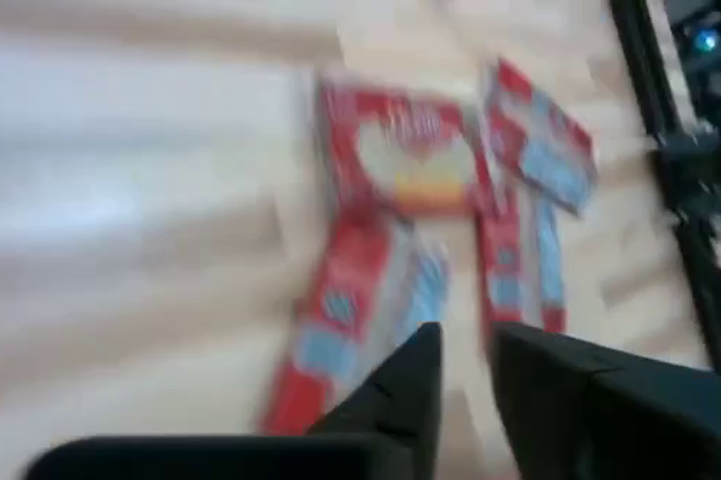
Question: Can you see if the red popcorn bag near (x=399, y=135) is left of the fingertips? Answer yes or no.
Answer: yes

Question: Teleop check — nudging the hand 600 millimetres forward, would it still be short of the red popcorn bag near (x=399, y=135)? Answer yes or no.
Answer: no

